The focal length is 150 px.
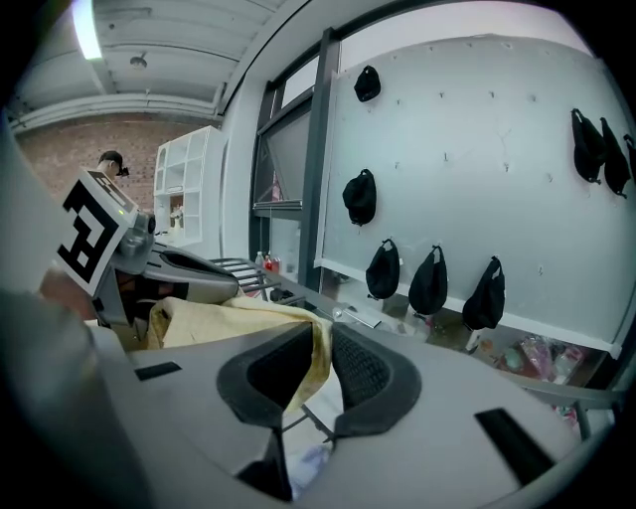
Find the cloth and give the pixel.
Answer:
[238,317]

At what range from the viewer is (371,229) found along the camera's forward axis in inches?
25.94

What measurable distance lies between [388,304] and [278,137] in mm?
1575

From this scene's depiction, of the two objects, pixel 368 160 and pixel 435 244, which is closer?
pixel 435 244

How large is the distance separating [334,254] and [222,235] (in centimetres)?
126.5

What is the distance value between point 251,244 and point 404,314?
146.0 cm

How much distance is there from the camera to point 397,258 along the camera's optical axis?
1.853ft

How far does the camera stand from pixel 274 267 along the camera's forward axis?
1.396 meters

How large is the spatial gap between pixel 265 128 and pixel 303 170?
683 mm

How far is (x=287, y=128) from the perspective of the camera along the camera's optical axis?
3.621 feet

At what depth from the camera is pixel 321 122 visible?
712 mm

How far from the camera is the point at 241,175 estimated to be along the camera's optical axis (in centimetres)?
130.7

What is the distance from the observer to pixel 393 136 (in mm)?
525

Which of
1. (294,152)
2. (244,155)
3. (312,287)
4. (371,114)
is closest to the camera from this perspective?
(371,114)

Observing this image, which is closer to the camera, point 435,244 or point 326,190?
point 435,244

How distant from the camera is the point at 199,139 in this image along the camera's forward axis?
3.723ft

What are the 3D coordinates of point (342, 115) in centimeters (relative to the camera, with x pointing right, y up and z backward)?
(13.0, 72.9, -68.3)

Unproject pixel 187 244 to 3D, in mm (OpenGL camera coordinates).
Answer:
(-1170, 18, -1089)
